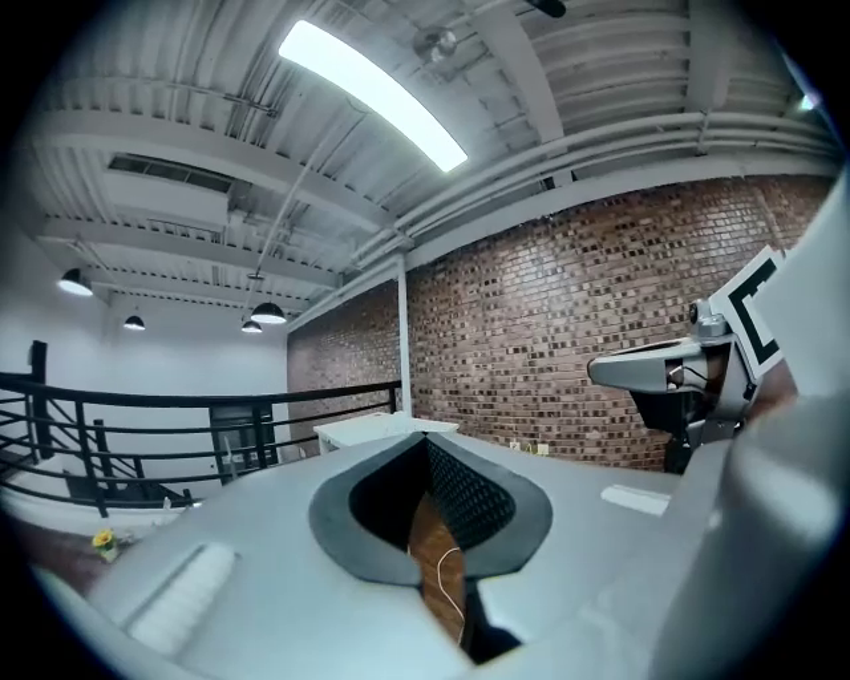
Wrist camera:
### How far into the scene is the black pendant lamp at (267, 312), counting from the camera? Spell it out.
two hundred twenty-seven centimetres

